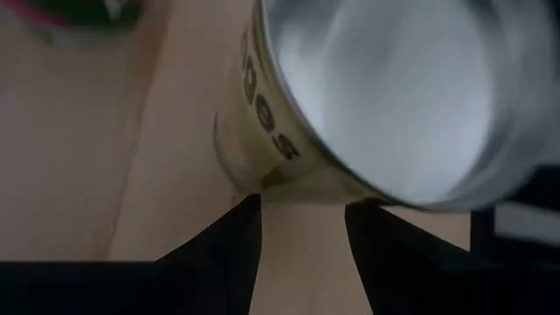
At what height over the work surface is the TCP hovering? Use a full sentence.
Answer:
The tool tip's height over the work surface is 0.035 m.
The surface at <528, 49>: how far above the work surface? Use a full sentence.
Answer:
Relative to the work surface, the height of the surface at <528, 49> is 0.101 m.
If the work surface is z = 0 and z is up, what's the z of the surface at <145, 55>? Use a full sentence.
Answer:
Relative to the work surface, the height of the surface at <145, 55> is 0.000 m.
